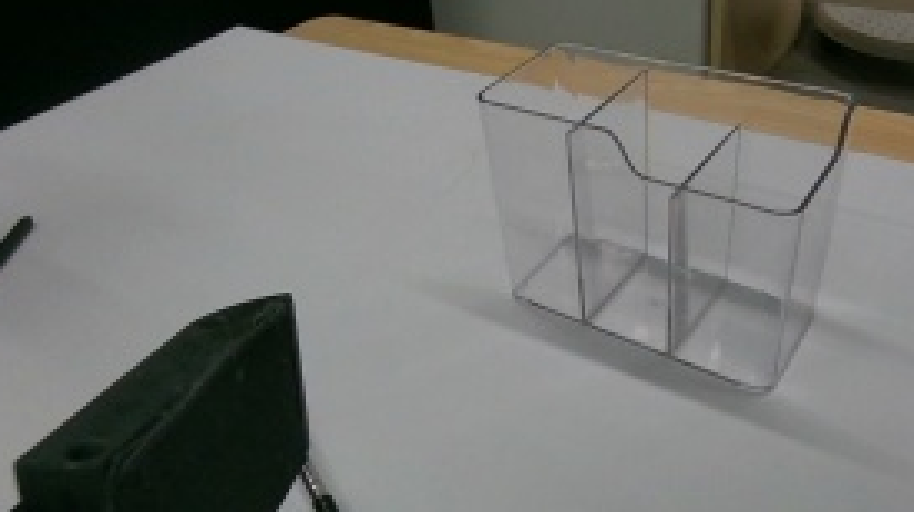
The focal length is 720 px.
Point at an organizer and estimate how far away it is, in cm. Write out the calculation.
Location: (666, 161)
Edges: (624, 336), (673, 65)
Size in pixels = sqrt((673 - 624)^2 + (336 - 65)^2) = 275 px
Physical size ≈ 11.2 cm
Distance = focal length * physical size / size in pixels = 720 * 11.2 / 275 = 29.3 cm
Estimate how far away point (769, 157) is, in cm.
28.1
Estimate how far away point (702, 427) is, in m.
0.271
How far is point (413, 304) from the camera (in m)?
0.339
